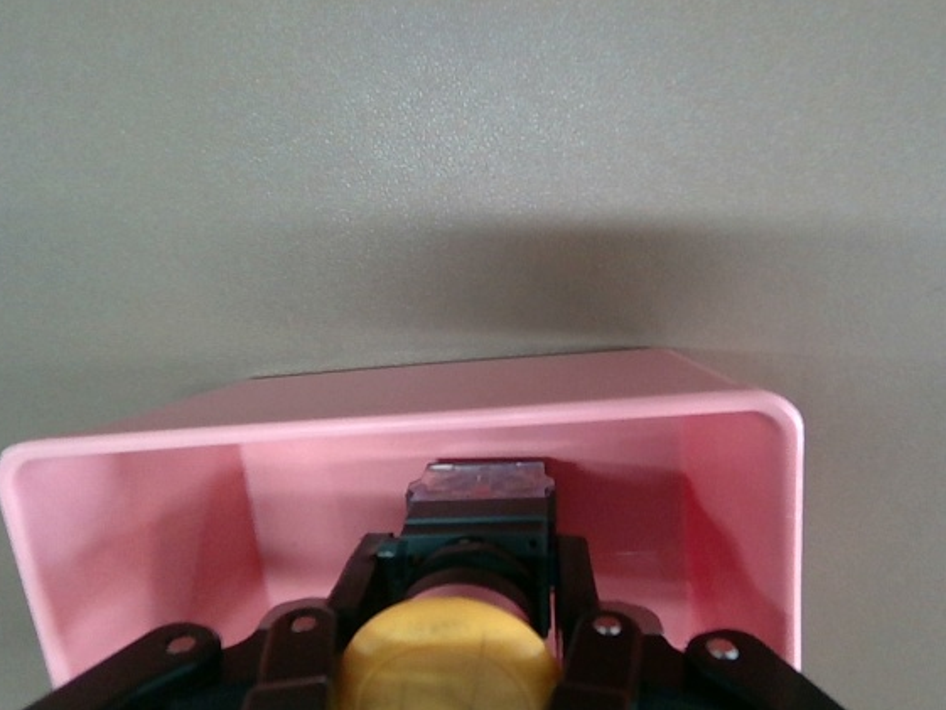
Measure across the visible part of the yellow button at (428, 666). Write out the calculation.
Actual size ≈ 3.7 cm
Opposite edges: (339, 666), (557, 666)
Size in the image = 557 - 339 = 218 px
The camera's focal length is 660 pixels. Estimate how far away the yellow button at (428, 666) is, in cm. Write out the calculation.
Distance = focal length * actual size / size in the image = 660 * 3.7 / 218 = 11.2 cm
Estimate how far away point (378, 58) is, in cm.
16.9
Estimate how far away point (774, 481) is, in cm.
12.3
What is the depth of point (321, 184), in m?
0.175
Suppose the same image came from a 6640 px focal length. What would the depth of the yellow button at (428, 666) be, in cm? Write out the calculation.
Distance = focal length * actual size / size in the image = 6640 * 3.7 / 218 = 112.7 cm
